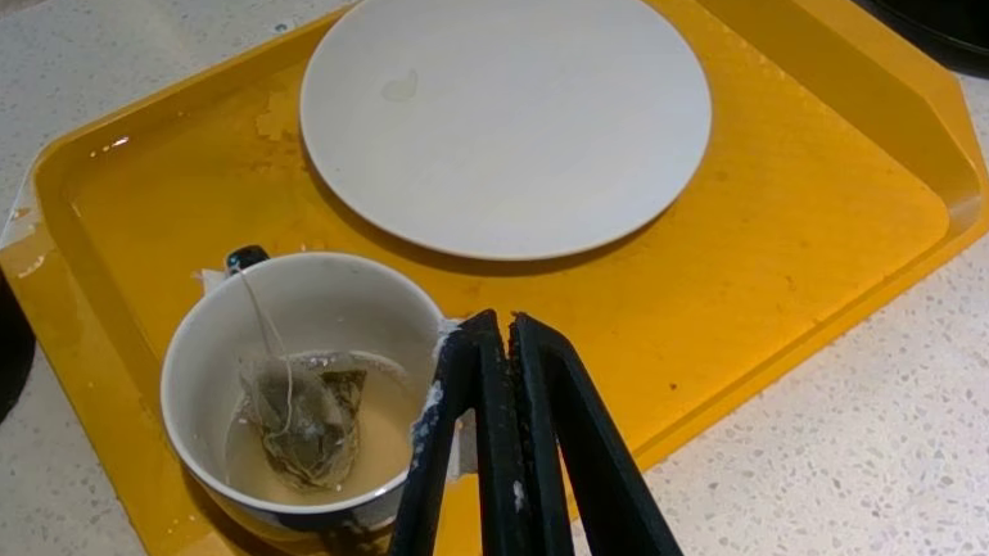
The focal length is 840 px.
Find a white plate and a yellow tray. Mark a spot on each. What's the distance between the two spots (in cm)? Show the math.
White plate: pixel (509, 99), depth ~ 42.2 cm
Yellow tray: pixel (834, 199), depth ~ 40.5 cm
Gap across the image ~ 16.5 cm
Depth gap = 42.2 - 40.5 = 1.7 cm
Total distance = sqrt(gap across the image**2 + depth gap**2) = sqrt(16.5**2 + 1.7**2) = 16.6 cm
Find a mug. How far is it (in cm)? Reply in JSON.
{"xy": [343, 304], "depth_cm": 28.3}
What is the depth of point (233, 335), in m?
0.274
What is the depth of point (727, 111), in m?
0.434
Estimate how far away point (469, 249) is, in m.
0.371
